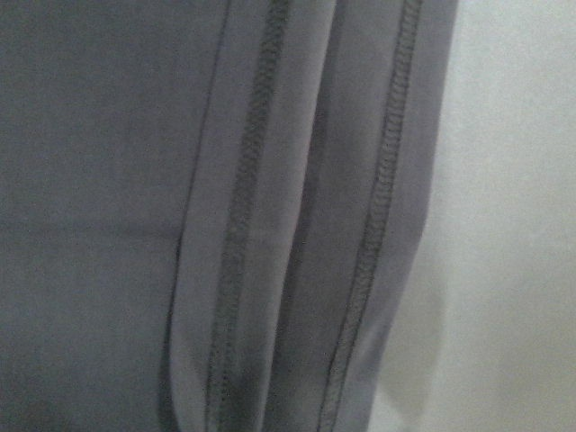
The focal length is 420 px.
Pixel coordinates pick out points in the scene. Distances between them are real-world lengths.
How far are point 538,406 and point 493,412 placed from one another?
0.068 feet

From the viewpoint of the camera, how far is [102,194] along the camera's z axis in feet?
0.44

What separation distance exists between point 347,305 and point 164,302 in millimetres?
64

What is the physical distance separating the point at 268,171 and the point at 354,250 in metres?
0.04

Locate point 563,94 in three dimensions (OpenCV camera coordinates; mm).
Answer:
(105, -46, 158)

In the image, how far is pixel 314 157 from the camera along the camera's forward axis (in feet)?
0.47

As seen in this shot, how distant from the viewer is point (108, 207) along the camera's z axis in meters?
0.14

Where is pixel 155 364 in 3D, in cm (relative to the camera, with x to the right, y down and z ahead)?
(-4.6, 5.1, 14.3)

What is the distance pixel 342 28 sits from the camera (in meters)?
0.14

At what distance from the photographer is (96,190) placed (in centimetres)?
13.4

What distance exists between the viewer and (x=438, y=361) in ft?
0.53

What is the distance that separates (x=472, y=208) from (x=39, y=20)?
15.9cm

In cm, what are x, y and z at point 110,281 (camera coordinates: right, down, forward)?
(-5.9, 2.2, 13.7)

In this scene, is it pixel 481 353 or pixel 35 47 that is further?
pixel 481 353

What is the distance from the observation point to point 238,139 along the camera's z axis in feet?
0.45

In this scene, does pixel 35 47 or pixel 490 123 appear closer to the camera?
pixel 35 47

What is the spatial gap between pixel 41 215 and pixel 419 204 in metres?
0.13

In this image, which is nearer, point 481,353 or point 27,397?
point 27,397

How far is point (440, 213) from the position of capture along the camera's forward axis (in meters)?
0.15

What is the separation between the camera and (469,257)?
158 millimetres
